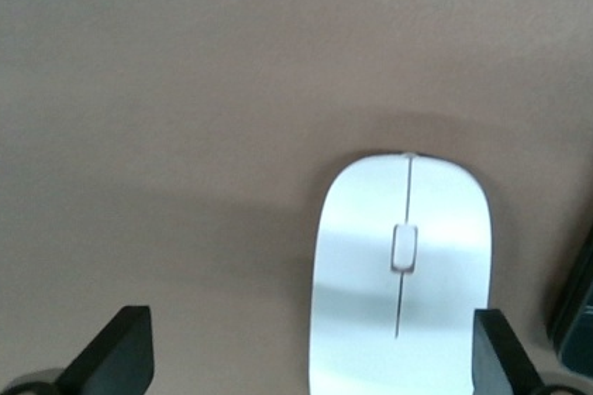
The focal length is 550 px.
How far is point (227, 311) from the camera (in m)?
0.205
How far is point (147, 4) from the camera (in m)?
0.178
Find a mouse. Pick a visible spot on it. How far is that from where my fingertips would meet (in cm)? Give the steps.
Where the fingertips would meet: at (312, 341), depth ≈ 16.4 cm
Mouse: at (403, 251), depth ≈ 16.8 cm
Forward = object depth - fingertip depth = 16.8 - 16.4 = 0.4 cm
Right of the fingertips ≈ 2.8 cm
Down from the fingertips ≈ -2.6 cm
Distance = √(forward² + right² + down²) = √(0.4² + 2.8² + (-2.6)²) = 3.8 cm
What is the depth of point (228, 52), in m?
0.179
